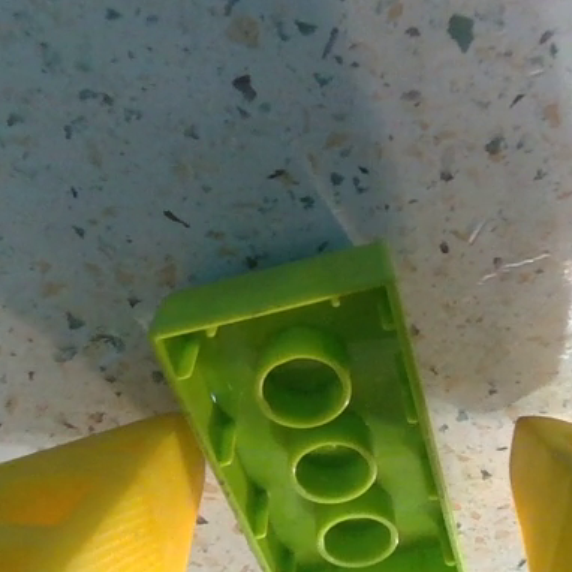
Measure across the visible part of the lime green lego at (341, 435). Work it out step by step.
Real size: about 3.1 cm
Edges: (212, 467), (426, 414)
Size in pixels = sqrt((426 - 212)^2 + (467 - 414)^2) = 220 px
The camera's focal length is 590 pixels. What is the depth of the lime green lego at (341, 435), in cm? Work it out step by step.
Depth = focal length * real size / size in pixels = 590 * 3.1 / 220 = 8.3 cm
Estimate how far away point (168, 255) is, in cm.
8.3
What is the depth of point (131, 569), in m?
0.07
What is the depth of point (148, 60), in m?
0.07
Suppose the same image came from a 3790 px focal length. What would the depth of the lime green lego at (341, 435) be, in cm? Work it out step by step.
Depth = focal length * real size / size in pixels = 3790 * 3.1 / 220 = 53.4 cm
